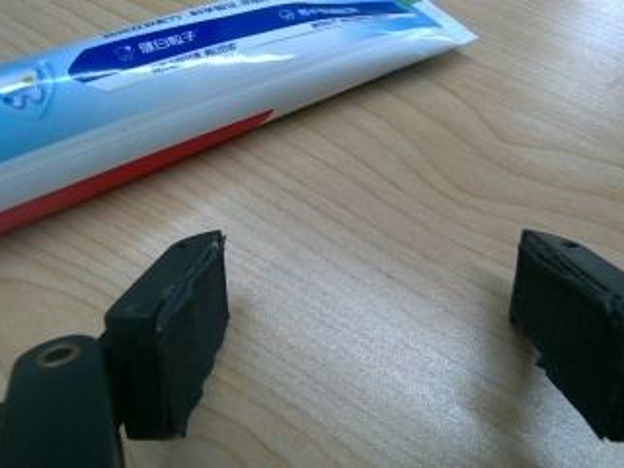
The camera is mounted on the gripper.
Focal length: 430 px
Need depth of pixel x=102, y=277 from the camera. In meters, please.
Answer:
Estimated at 0.114 m.
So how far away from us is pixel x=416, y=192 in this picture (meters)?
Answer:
Estimated at 0.122 m.
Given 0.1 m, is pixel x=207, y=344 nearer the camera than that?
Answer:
Yes.
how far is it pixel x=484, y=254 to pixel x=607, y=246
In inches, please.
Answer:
Best guess: 1.3 in.
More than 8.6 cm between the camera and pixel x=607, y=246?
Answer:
Yes.
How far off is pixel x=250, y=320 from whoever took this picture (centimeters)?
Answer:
Around 10.6 cm.
